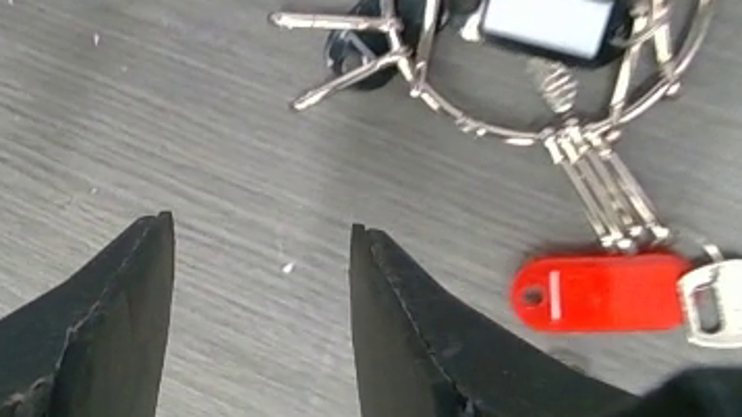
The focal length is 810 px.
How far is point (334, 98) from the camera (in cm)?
23.8
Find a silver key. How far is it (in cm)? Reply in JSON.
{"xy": [732, 301], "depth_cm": 21.0}
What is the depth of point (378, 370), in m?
0.110
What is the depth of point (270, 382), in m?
0.258
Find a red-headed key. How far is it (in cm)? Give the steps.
Position in the image: (571, 293)
Edge pixels: (512, 291), (678, 291)
Apparent size = 678 - 512 = 166 px
True size ≈ 4.2 cm
Distance = focal length × true size / apparent size = 810 × 4.2 / 166 = 20.5 cm
